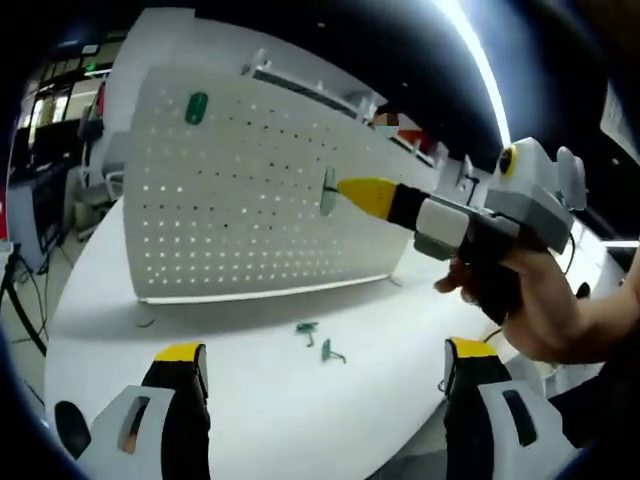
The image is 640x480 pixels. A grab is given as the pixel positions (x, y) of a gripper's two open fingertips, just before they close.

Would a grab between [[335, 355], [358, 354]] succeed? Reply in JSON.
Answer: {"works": false, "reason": "misses"}

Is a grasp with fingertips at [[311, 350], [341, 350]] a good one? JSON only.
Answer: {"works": true}

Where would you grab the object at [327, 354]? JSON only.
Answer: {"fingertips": [[313, 349], [338, 349]]}

